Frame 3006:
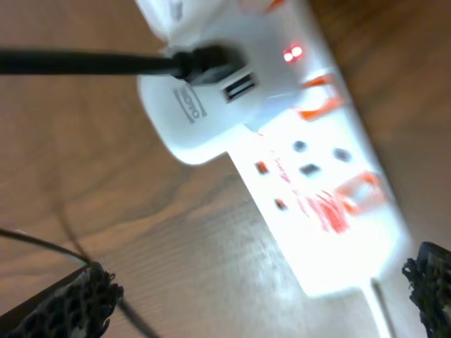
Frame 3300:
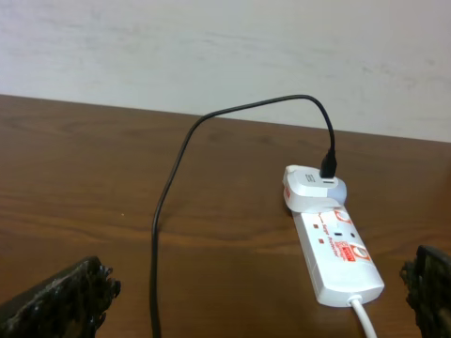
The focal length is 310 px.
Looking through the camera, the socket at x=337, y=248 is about 0.30 m away.
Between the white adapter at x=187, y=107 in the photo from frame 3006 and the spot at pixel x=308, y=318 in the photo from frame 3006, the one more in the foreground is the white adapter at x=187, y=107 in the photo from frame 3006.
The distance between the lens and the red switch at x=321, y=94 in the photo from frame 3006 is 0.14 m.
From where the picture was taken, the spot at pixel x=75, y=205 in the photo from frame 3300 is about 0.36 m away.
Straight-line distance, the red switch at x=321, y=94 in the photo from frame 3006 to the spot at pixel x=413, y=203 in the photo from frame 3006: 0.09 m.
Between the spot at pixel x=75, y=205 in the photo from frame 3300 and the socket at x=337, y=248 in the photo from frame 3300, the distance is 0.29 m.
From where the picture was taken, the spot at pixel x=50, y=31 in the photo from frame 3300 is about 0.55 m away.
